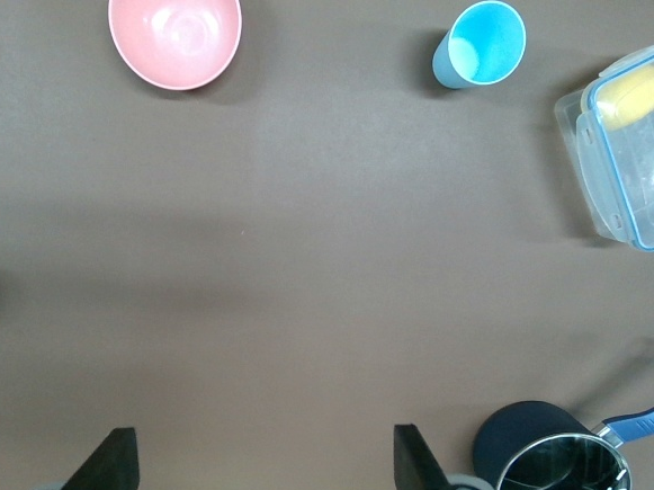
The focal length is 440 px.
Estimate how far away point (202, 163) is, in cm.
52.0
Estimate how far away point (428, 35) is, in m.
0.49
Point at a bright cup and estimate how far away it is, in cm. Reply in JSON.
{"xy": [482, 47], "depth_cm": 48.1}
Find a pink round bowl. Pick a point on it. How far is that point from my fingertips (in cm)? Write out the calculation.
Where the fingertips would meet: at (267, 430), depth ≈ 16.4 cm
Pink round bowl: at (177, 44), depth ≈ 47.8 cm
Ahead = object depth - fingertip depth = 47.8 - 16.4 = 31.4 cm
Right of the fingertips ≈ -12.1 cm
Down from the fingertips ≈ -31.1 cm
Distance = √(ahead² + right² + down²) = √(31.4² + (-12.1)² + (-31.1)²) = 45.8 cm
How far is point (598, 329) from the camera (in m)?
0.58
